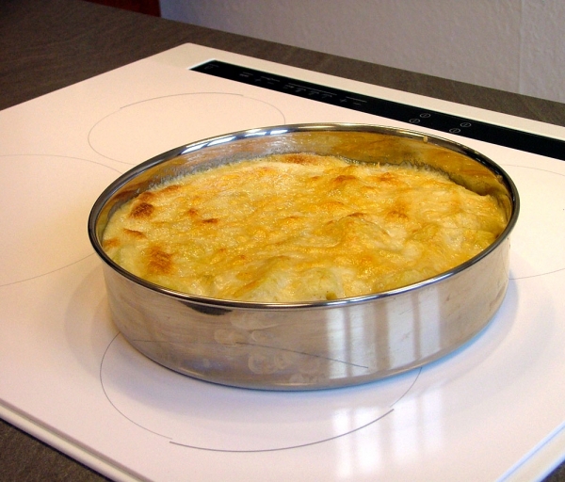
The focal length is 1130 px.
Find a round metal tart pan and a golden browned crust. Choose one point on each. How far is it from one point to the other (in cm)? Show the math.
Round metal tart pan: pixel (318, 323), depth ≈ 63.2 cm
Golden browned crust: pixel (300, 230), depth ≈ 76.8 cm
Gap in the image plane ≈ 5.4 cm
Depth gap = 76.8 − 63.2 = 13.6 cm
Total distance = √(gap in the image plane² + depth gap²) = √(5.4² + 13.6²) = 14.6 cm
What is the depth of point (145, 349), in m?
0.699
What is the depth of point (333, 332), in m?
0.637
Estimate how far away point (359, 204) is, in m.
0.797
